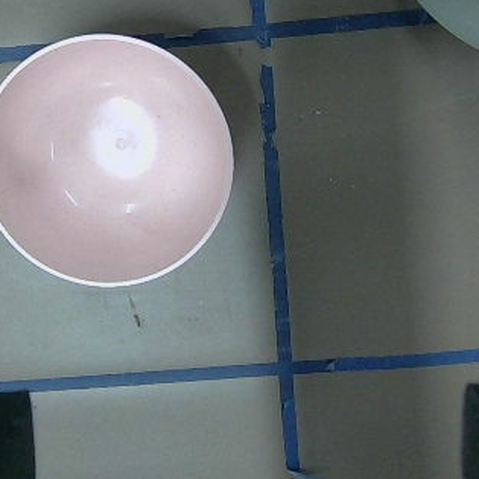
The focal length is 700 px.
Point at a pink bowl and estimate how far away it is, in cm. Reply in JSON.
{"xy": [108, 163], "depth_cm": 47.0}
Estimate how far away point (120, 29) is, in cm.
46.2
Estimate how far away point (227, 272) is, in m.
0.489
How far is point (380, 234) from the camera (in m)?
0.480
